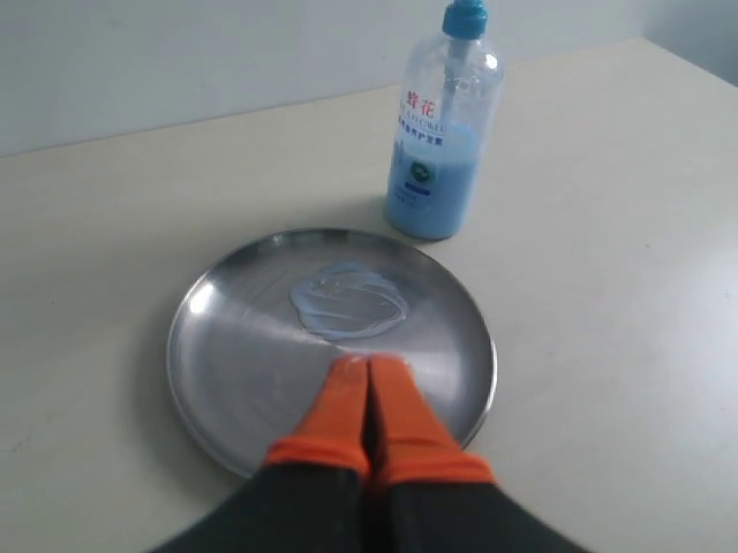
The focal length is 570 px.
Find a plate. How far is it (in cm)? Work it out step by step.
Position in the image: (231, 357)
Endpoints: (166, 368), (484, 323)
Apparent size = √((484 − 166)² + (368 − 323)²) = 321 px
Real size ≈ 25.5 cm
Distance = focal length × real size / apparent size = 570 × 25.5 / 321 = 45.3 cm
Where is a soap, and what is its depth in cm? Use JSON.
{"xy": [348, 300], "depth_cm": 50.2}
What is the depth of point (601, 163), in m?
0.706
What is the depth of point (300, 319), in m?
0.481
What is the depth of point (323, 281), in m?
0.515
